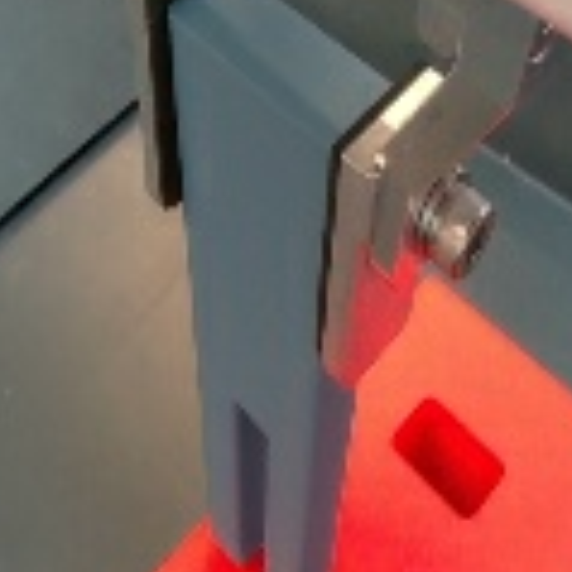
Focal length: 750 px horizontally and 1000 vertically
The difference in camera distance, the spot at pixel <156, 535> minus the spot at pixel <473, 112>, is 0.192 m.
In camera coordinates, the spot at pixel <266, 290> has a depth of 0.150 m.
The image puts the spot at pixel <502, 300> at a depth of 0.373 m.
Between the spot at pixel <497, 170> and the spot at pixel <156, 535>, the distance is 0.240 m.
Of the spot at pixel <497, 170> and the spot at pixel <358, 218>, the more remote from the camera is the spot at pixel <497, 170>.
